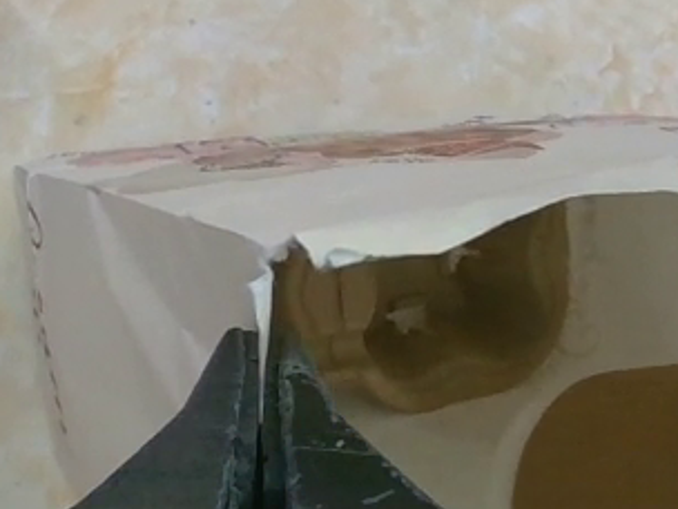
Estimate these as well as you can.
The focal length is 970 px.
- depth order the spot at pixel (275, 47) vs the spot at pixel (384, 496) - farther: spot at pixel (275, 47)
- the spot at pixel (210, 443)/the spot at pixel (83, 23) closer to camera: spot at pixel (210, 443)
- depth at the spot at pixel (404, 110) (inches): 20.1
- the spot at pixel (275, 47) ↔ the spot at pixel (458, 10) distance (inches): 4.3
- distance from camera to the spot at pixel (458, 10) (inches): 21.7
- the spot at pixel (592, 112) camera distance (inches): 20.8
